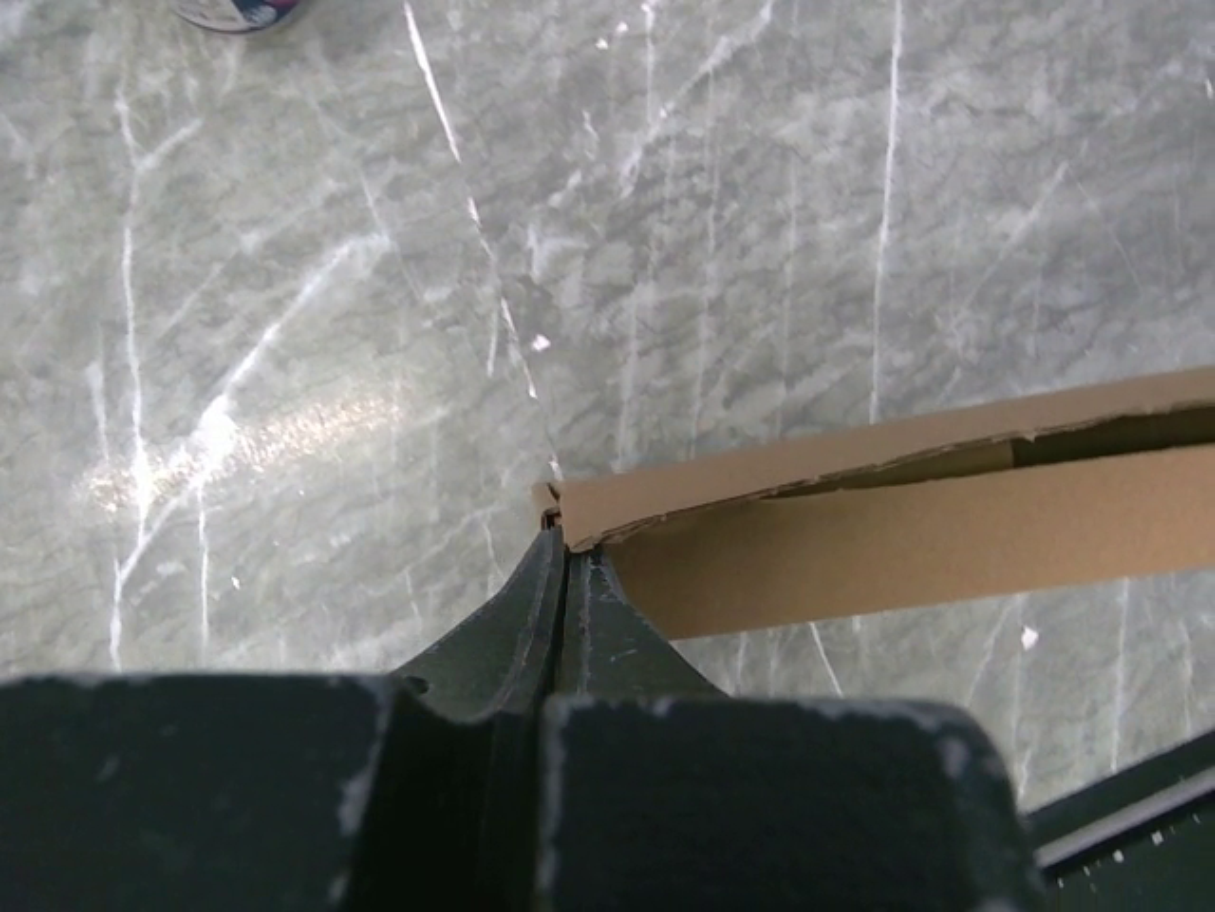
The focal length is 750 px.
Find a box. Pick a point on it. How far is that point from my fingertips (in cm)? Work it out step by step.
Where the fingertips would meet: at (575, 549), depth ≈ 14.9 cm
Box: at (1077, 485), depth ≈ 19.2 cm
Forward = object depth − fingertip depth = 19.2 − 14.9 = 4.3 cm
Right of the fingertips ≈ 12.9 cm
Down from the fingertips ≈ -1.1 cm
Distance = √(forward² + right² + down²) = √(4.3² + 12.9² + (-1.1)²) = 13.6 cm
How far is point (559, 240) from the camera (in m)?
0.289
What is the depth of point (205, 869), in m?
0.029
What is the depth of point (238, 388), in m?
0.270
